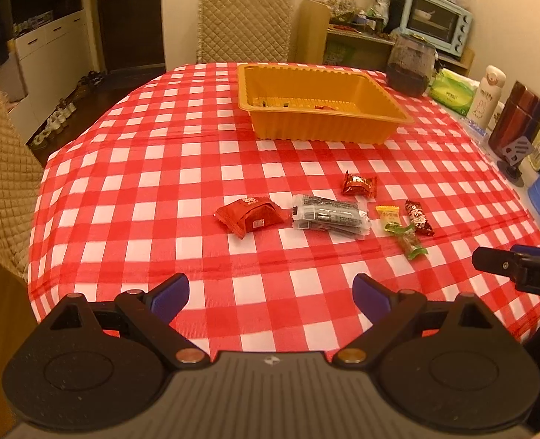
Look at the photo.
the surface at <106, 77> distance to camera: 240.6 centimetres
the surface at <162, 204> distance to camera: 31.2 centimetres
the surface at <199, 35> distance to camera: 99.6 centimetres
the surface at <239, 205> distance to camera: 28.8 centimetres
the surface at <370, 170> distance to camera: 38.4 centimetres
the surface at <105, 105> distance to camera: 200.9 centimetres
the surface at <84, 177> z distance from camera: 32.8 centimetres
Distance (the surface at <370, 170>, the surface at <105, 105>): 248.7 centimetres
